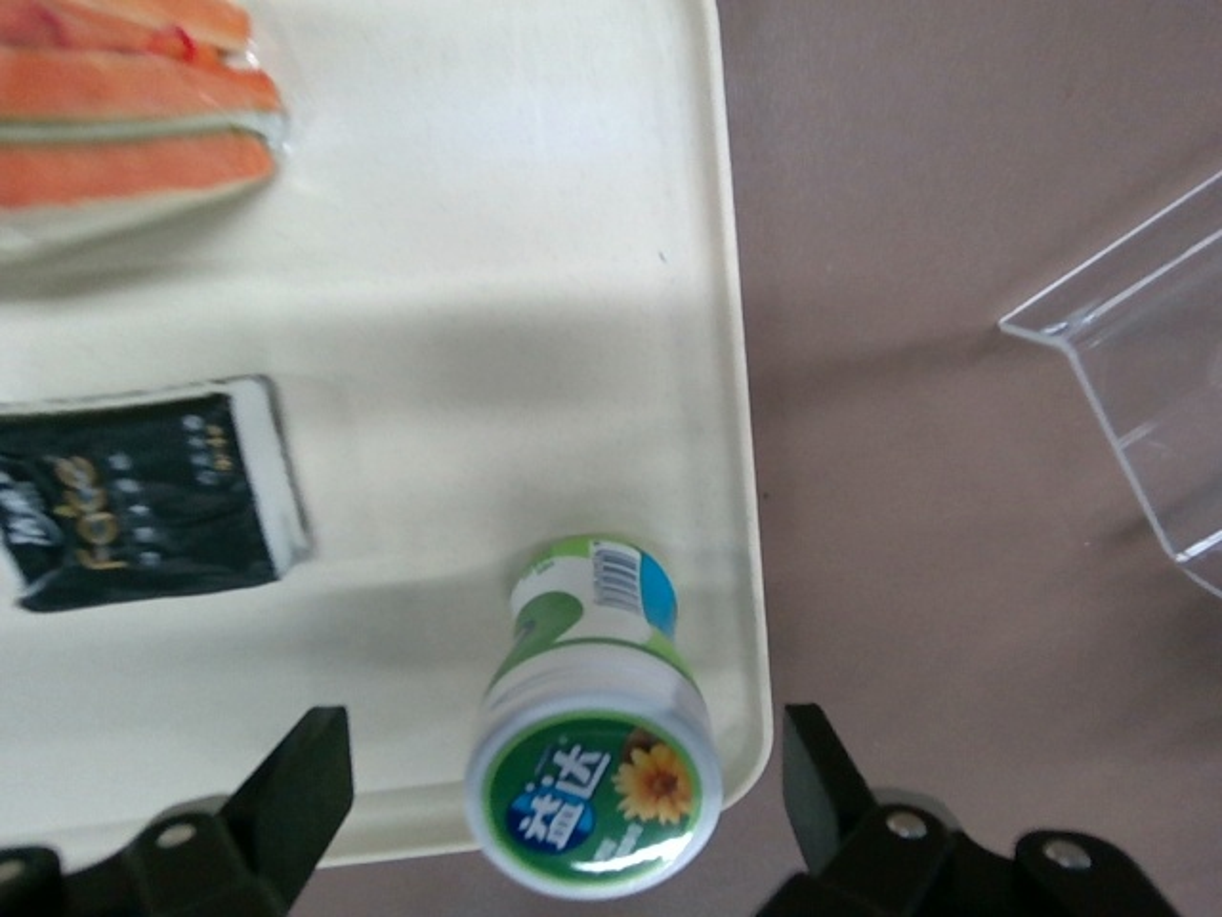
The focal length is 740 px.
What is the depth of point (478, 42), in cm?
18.4
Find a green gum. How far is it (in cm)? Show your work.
Location: (594, 734)
Edges: (478, 718), (709, 718)
Span in the image = 709 − 478 = 231 px
Physical span ≈ 4.8 cm
Distance from the camera = focal length × physical span ÷ span in the image = 740 × 4.8 ÷ 231 = 15.4 cm
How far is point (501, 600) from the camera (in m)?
0.229
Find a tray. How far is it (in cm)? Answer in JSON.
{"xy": [480, 287], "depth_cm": 20.1}
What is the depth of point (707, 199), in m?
0.196
